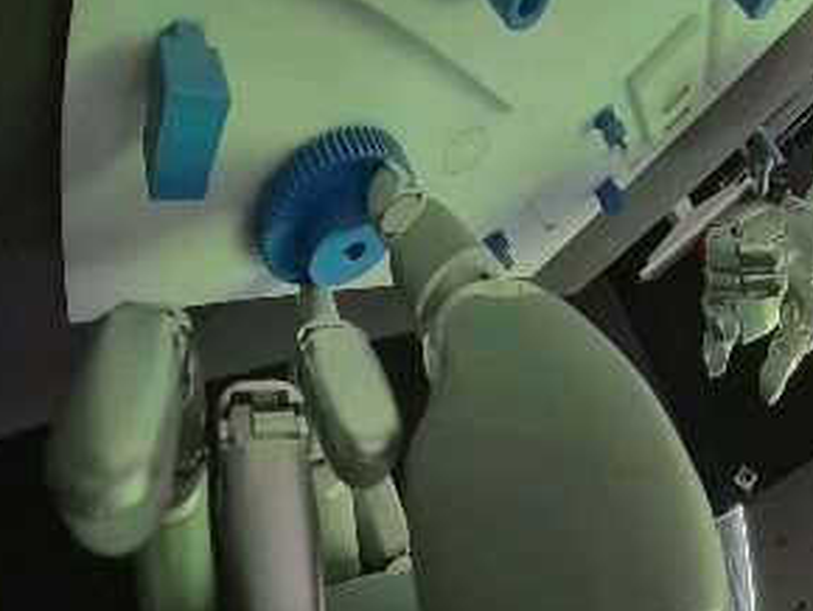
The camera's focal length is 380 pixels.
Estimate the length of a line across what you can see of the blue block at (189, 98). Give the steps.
Actual size ≈ 2.9 cm
Opposite edges: (177, 200), (198, 27)
Size in pixels = √((198 − 177)² + (200 − 27)²) = 174 px
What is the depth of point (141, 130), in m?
0.072
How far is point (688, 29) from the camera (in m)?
0.140
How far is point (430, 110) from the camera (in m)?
0.123
